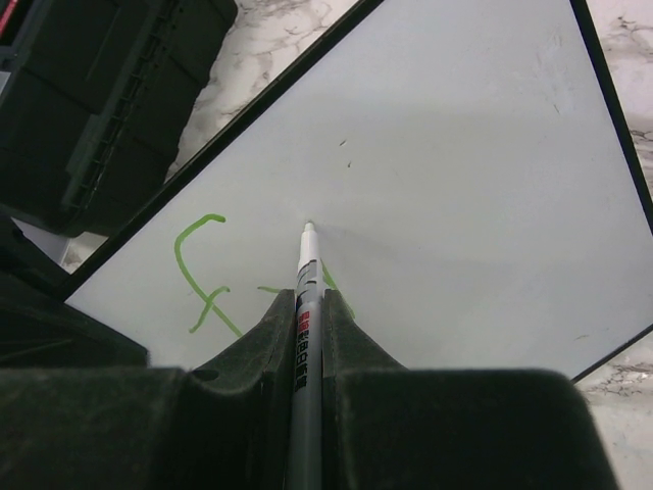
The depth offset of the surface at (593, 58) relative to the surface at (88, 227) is -282 mm.
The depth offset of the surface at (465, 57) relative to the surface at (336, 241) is -29 mm.
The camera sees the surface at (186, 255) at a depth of 187 mm.
